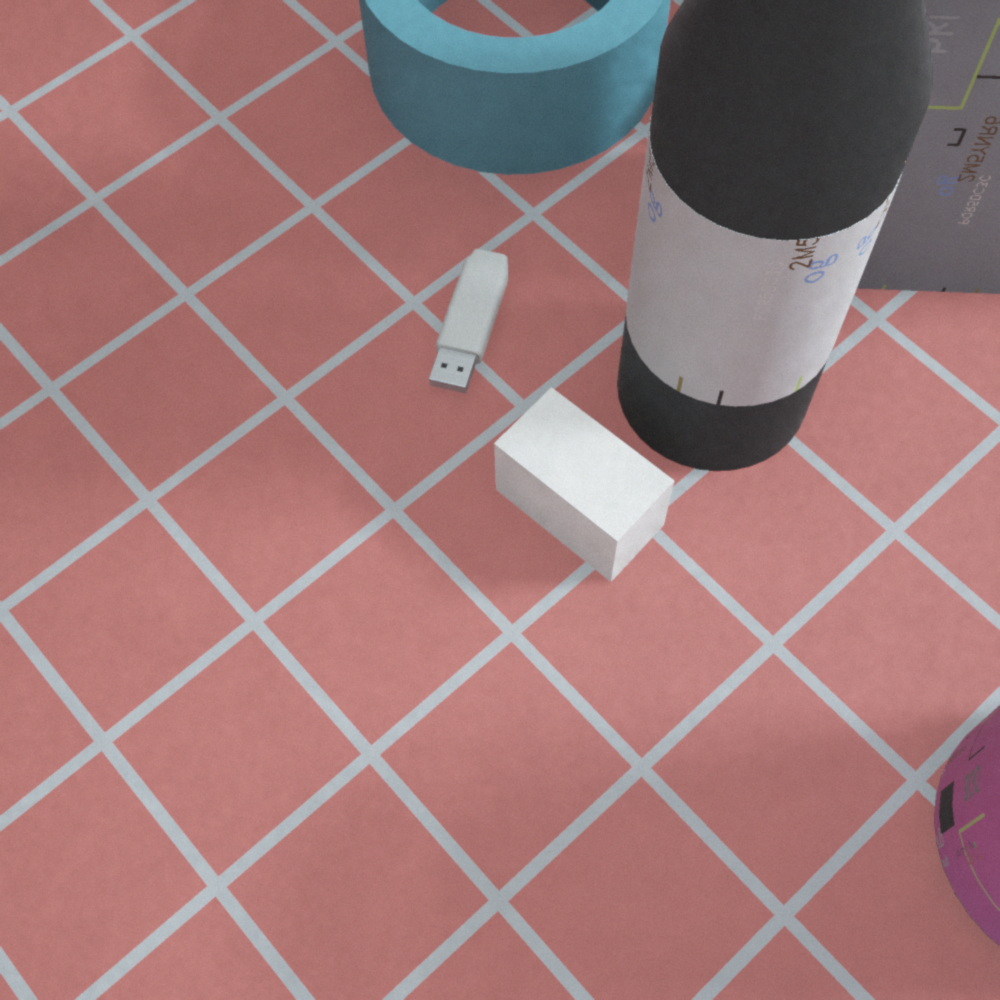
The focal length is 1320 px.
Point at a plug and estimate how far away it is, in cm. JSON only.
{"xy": [469, 320], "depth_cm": 41.7}
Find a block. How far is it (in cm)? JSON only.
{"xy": [581, 483], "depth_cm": 36.7}
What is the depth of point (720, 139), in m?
0.279
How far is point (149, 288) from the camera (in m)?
0.434
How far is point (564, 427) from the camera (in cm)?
37.5
